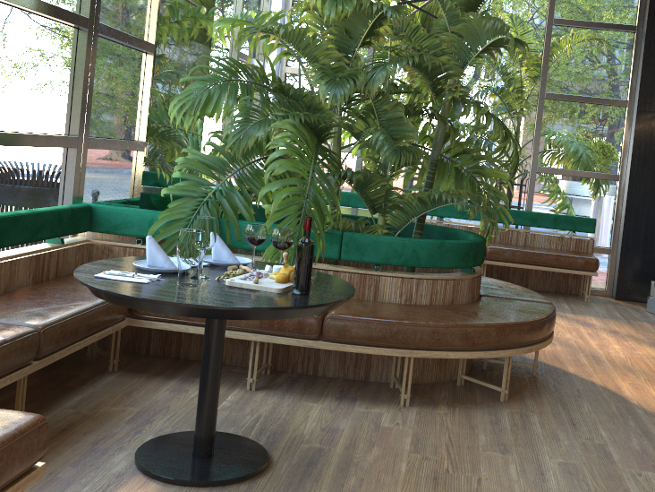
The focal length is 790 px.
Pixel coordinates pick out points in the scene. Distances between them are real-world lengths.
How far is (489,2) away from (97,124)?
5.16 m

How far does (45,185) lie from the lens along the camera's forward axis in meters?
4.67

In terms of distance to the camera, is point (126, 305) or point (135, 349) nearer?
point (126, 305)

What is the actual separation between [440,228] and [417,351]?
62.5 inches

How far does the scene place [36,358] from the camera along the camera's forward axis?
3.46m

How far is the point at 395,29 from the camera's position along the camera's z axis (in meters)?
5.42

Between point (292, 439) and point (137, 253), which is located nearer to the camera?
point (292, 439)

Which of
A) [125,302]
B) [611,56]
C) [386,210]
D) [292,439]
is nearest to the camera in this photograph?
[125,302]

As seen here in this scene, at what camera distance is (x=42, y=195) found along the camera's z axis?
4.65 m

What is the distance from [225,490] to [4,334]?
105cm

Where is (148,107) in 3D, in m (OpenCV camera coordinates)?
(-1.06, -0.83, 4.82)

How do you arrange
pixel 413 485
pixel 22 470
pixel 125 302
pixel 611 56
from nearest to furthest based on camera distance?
pixel 22 470 < pixel 125 302 < pixel 413 485 < pixel 611 56

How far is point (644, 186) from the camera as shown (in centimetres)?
818

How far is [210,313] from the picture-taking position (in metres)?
2.79

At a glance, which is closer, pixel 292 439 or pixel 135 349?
pixel 292 439

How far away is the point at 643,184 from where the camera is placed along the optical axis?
322 inches

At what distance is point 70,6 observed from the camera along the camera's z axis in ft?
15.2

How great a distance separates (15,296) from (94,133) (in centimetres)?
131

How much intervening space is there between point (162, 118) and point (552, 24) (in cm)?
503

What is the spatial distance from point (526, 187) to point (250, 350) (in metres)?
5.17

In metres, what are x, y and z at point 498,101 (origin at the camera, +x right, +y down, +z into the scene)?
(1.89, -1.59, 8.57)

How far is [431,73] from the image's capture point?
4.92 metres

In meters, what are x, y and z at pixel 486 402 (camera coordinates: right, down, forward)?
(0.89, 0.87, 4.43)
